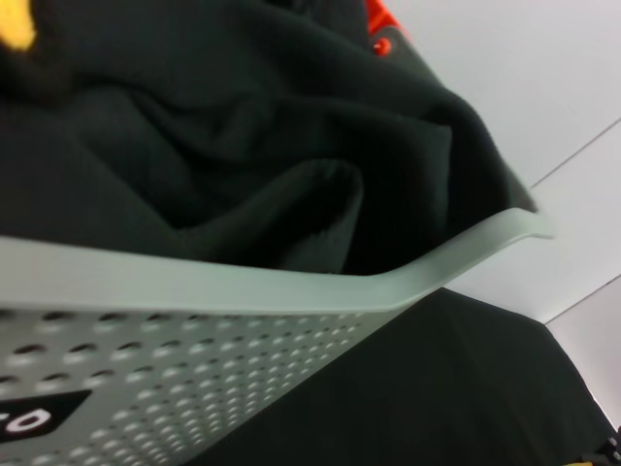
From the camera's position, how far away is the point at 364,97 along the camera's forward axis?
0.18 metres

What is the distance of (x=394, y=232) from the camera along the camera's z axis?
179 mm

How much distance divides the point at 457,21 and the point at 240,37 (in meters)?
0.28

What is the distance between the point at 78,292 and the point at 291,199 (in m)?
0.07

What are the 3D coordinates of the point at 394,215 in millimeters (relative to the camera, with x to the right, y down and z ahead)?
(27, -6, 177)

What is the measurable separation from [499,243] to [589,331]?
83.2 centimetres

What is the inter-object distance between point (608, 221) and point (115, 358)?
73.1 centimetres

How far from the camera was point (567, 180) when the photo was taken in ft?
2.03

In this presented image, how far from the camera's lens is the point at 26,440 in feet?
0.43

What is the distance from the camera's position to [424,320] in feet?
2.02

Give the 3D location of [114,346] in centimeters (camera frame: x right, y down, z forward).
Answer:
(-3.7, 2.1, 11.5)

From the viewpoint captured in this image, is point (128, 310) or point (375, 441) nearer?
point (128, 310)

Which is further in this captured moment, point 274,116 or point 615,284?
point 615,284

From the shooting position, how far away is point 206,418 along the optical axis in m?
0.20

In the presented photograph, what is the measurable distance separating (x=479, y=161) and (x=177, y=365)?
10.7cm

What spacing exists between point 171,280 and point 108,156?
5.2 cm

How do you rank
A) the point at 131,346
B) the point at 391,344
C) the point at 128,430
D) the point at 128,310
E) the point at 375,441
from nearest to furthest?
the point at 128,310
the point at 131,346
the point at 128,430
the point at 375,441
the point at 391,344

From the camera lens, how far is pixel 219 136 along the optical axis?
168 mm

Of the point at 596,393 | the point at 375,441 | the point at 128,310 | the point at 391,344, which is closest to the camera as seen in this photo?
the point at 128,310

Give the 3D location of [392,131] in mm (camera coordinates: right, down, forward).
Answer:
(25, -29, 165)

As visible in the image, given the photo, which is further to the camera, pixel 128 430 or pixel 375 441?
pixel 375 441

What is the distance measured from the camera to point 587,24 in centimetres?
45.1

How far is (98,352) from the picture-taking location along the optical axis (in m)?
0.11
